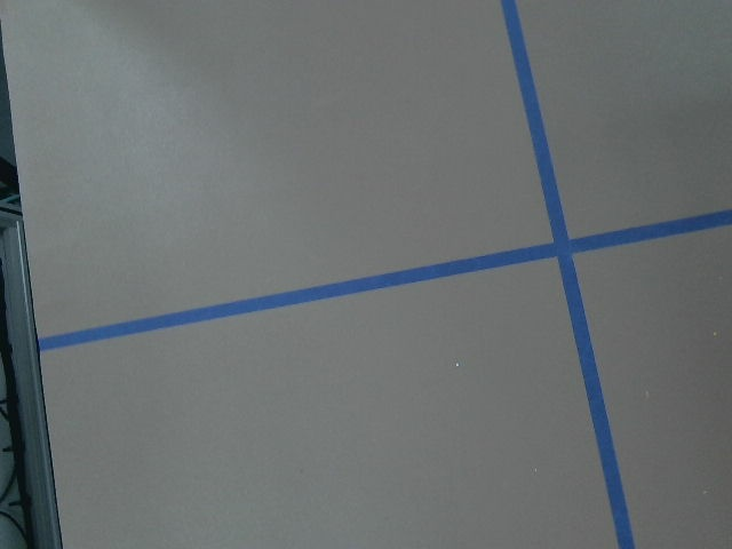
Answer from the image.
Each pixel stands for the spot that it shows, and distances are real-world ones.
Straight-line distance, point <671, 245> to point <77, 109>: 45.5 cm.
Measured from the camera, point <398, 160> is 38.6 cm away.
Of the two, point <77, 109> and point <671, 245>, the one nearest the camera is point <671, 245>.
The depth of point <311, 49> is 39.9 cm.
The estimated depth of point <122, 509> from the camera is 39.7 cm.
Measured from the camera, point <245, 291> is 39.5 cm away.
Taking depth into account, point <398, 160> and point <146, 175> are 19.4 cm apart.
